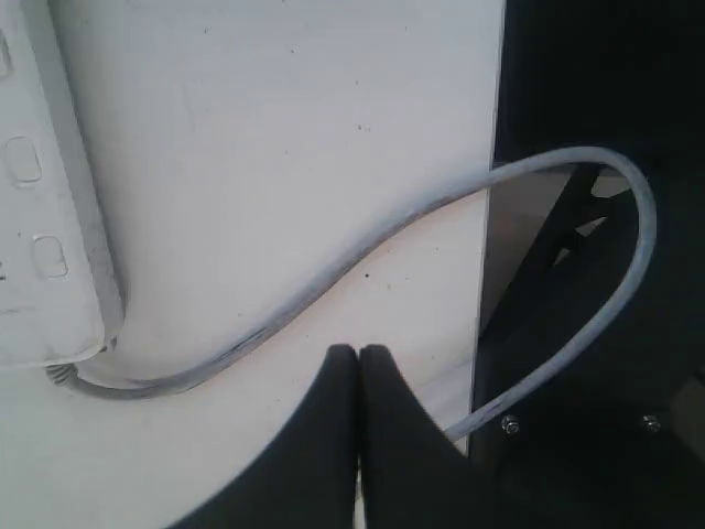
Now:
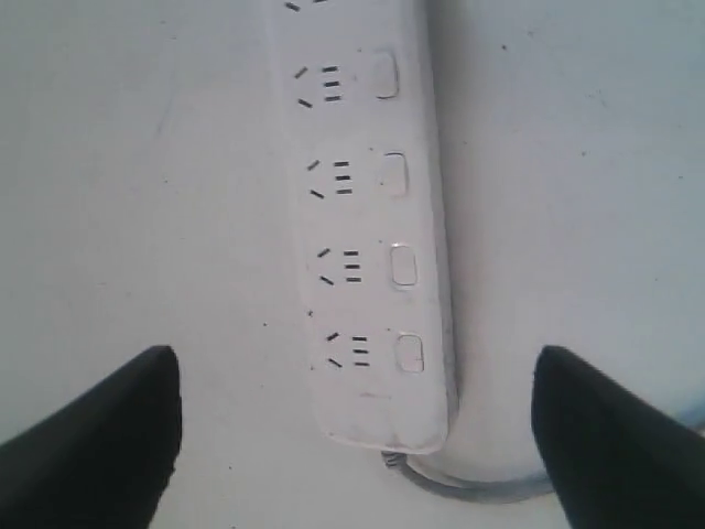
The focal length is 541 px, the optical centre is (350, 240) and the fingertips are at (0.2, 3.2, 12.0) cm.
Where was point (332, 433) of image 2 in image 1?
out of view
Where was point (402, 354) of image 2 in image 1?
[41, 259]
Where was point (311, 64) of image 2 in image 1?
out of view
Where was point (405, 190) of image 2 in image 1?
[7, 71]
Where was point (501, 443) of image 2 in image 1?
[175, 336]
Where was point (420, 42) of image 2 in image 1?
out of view
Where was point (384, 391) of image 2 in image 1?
[28, 303]
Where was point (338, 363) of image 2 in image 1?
out of view
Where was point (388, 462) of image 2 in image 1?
[55, 378]
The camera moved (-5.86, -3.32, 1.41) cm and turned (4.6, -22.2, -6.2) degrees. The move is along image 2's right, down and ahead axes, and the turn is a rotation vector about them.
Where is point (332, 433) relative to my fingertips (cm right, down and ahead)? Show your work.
Same point in image 1: out of view, so can't triangulate
Depth ≈ 26.8 cm
Right of the camera = (x - centre x) · depth / focal length = (332 - 350) · 26.8 / 541 = -0.9 cm
Down from the camera = (y - centre y) · depth / focal length = (433 - 240) · 26.8 / 541 = 9.6 cm
Offset = (right, down, depth) - fingertips = (-0.9, 9.6, 26.8) - (0.2, 3.2, 12.0) = (-1.1, 6.4, 14.8) cm
Would the fingertips close on that exact spot? no
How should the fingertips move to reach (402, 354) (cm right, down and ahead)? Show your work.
Same point in image 1: (41, 259)
Lens distortion: small
Corrected for the turn = (41, 259) rotated by (-4.6, 22.2, 6.2) degrees = (275, 279)
Disparity in x = 275 - 402 = -127 px
Pixels from centre = 275 - 350 = -75 px
Depth = (focal length · move right - pixels from centre · move ahead) / disparity = (541 · (-5.86) - (-75) · 1.41) / (-127) = (-3170.26 - (-105.75)) / (-127) = -3064.51 / (-127) = 24.1 cm
Right of the camera = (x - centre x) · depth / focal length = (402 - 350) · 24.1 / 541 = 2.3 cm
Down from the camera = (y - centre y) · depth / focal length = (354 - 240) · 24.1 / 541 = 5.1 cm
Offset = (right, down, depth) - fingertips = (2.3, 5.1, 24.1) - (0.2, 3.2, 12.0) = (2.1, 1.9, 12.1) cm
Would the fingertips close on that exact spot? no
